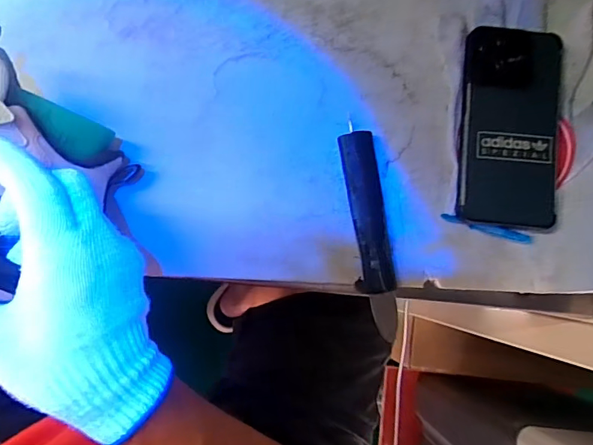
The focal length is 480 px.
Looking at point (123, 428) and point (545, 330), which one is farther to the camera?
point (545, 330)

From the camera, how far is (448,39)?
0.417 metres

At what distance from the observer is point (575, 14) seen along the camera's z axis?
415mm

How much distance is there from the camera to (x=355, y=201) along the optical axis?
0.390 meters

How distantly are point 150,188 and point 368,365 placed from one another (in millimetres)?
305

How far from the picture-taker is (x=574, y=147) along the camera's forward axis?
410 millimetres

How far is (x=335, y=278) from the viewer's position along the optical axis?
402 millimetres

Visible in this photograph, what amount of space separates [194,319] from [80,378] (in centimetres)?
80.6

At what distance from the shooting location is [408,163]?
1.337 feet

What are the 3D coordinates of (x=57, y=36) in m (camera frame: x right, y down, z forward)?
(-0.189, -0.146, 0.366)

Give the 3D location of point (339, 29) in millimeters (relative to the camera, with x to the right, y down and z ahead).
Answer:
(35, -162, 405)

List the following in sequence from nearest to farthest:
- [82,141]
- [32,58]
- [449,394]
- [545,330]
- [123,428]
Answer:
[123,428]
[82,141]
[32,58]
[545,330]
[449,394]

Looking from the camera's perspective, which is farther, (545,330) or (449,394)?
(449,394)

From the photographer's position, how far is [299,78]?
1.305ft

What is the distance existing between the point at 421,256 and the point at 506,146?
4.45 inches

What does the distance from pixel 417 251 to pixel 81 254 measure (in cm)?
26.8

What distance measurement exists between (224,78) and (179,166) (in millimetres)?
81

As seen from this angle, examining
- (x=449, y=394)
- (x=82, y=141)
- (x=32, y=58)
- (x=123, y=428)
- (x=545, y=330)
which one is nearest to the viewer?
(x=123, y=428)

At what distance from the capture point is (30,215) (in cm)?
24.2

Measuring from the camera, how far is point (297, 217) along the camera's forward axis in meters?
0.394

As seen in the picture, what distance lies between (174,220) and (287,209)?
3.62 inches

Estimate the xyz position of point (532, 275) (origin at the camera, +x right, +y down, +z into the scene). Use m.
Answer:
(0.199, 0.045, 0.417)

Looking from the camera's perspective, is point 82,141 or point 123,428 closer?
point 123,428
